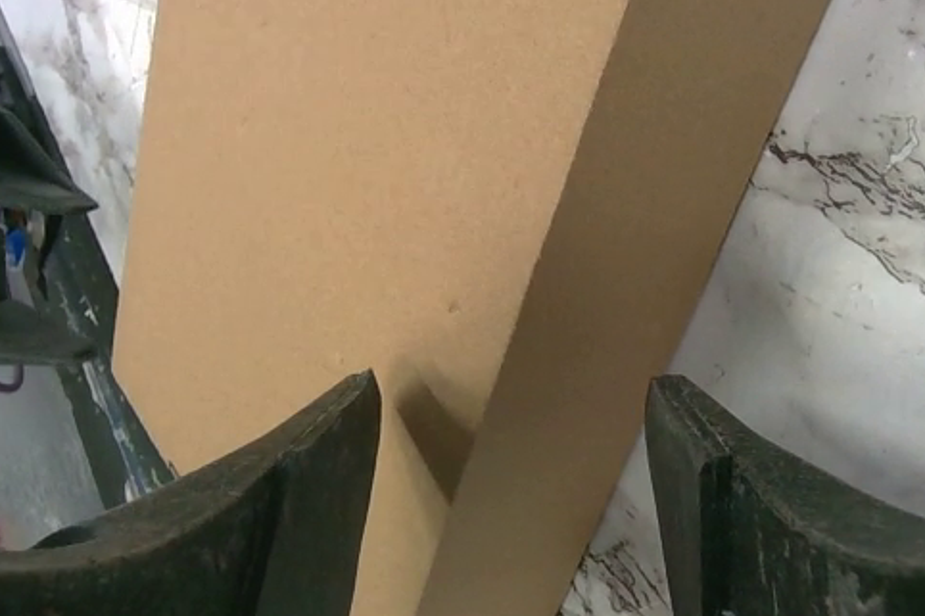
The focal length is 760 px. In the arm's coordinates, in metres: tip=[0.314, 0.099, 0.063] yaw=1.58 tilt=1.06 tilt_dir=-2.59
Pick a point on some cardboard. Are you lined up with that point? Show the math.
Cardboard: pixel (473, 75)
Spot straight below the gripper: (512, 387)
Gap right in the picture: about 0.003 m
Gap up in the picture: about 0.058 m
Picture right, in the arm's axes = (cos(yaw), sin(yaw)) = (cos(1.58), sin(1.58)) = (-0.009, 1.000)
Picture up, in the arm's axes = (-sin(yaw), cos(yaw)) = (-1.000, -0.009)
Move = gap right * picture right + gap up * picture up = 0.003 * (-0.009, 1.000) + 0.058 * (-1.000, -0.009) = (-0.058, 0.002) m
Goal = tip + move = (0.314, 0.099) + (-0.058, 0.002) = (0.256, 0.101) m
Distance to move = sqrt((-0.058)^2 + 0.002^2) = 0.058 m
Lined up (within 0.02 m)? 0.058 >= 0.02, so no
